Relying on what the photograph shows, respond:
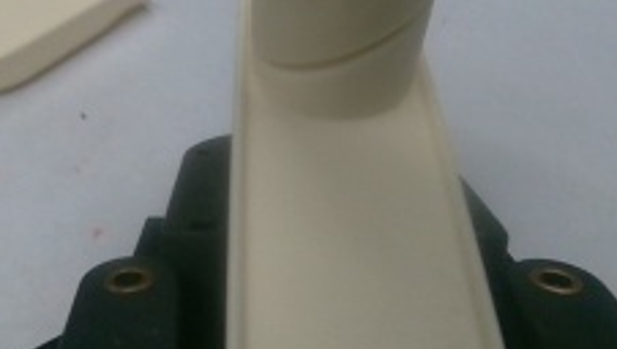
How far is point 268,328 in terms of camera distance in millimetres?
71

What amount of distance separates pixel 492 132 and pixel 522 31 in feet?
0.199

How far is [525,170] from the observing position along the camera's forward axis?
0.210m

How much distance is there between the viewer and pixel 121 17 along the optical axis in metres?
0.287

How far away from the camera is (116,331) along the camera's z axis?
6.3cm

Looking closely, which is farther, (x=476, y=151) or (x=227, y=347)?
(x=476, y=151)

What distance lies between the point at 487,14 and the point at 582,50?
0.042m

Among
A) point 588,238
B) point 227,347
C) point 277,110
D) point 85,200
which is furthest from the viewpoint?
point 85,200

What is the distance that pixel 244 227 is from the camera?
8.0 centimetres

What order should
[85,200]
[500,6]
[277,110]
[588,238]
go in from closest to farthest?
[277,110], [588,238], [85,200], [500,6]

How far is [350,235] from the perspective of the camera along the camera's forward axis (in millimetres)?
79

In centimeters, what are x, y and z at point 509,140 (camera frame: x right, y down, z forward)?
(7.1, -1.2, 21.9)

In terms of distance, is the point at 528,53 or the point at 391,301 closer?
the point at 391,301

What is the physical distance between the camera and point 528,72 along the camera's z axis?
0.240 metres

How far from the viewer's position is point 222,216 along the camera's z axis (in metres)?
0.086

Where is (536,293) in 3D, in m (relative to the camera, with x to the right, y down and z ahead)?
(0.027, 0.014, 0.073)

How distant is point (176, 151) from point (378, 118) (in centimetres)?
14.9

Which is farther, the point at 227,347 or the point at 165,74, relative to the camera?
the point at 165,74

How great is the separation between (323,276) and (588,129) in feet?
0.577

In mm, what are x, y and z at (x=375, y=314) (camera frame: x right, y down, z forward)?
(8, 17, 72)

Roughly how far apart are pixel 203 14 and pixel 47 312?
158mm

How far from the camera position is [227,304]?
0.072 metres
